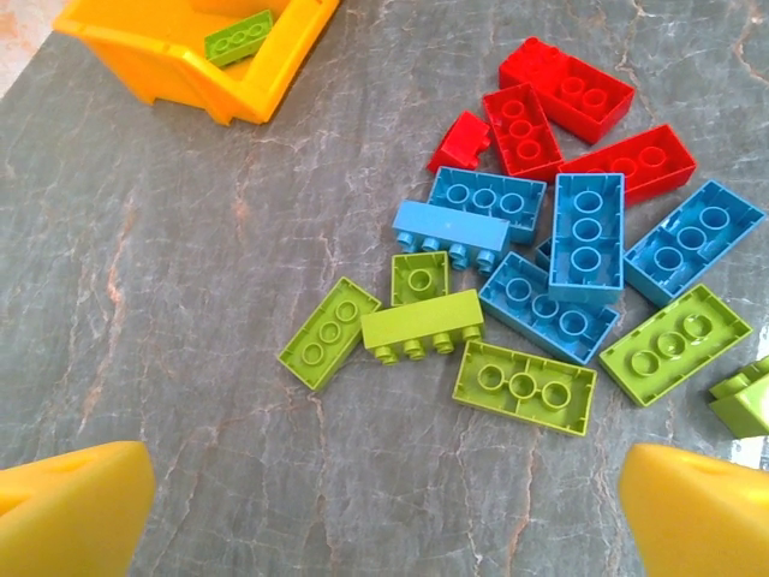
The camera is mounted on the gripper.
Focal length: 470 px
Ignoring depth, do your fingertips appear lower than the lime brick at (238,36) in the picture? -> yes
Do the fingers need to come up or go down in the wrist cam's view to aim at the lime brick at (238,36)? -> up
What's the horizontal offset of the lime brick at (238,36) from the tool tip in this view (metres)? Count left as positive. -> 0.126
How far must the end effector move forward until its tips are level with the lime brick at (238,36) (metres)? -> 0.380
